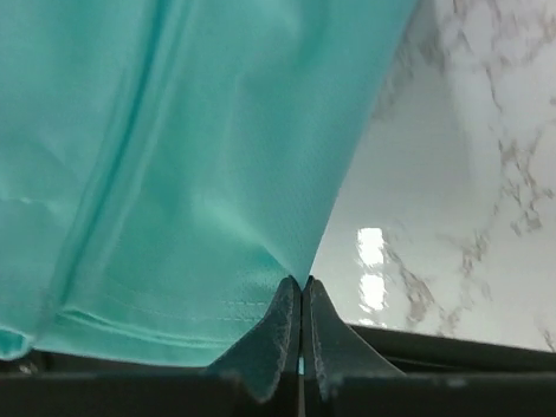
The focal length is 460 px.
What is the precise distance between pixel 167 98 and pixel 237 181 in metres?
0.05

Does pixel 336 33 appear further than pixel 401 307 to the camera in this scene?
No

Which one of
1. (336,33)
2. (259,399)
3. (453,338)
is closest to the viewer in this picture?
(259,399)

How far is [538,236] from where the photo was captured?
19.5cm

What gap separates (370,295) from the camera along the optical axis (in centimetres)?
24.0

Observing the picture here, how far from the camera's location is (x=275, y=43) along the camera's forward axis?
19.7 cm

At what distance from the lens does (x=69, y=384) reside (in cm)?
3.5

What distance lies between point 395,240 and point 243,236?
0.09m

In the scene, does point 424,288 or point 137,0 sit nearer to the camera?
point 137,0

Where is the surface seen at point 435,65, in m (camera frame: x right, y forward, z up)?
(0.069, 0.201, 0.063)

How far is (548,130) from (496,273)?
0.07 m

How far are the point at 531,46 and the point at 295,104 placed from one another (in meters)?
0.10

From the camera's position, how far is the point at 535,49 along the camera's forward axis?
0.594 ft

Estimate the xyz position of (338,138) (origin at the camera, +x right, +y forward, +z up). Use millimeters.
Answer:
(26, 196, 29)

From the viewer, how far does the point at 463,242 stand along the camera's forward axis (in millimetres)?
211

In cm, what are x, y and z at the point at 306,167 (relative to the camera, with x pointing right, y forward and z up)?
(1.2, 19.6, 1.7)

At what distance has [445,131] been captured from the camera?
8.05 inches

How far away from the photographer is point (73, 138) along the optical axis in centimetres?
20.9

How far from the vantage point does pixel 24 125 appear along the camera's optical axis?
20.8 cm

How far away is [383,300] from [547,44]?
138mm

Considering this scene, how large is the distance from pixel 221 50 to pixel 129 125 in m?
0.06

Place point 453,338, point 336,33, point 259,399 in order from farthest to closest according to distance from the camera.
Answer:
point 453,338, point 336,33, point 259,399
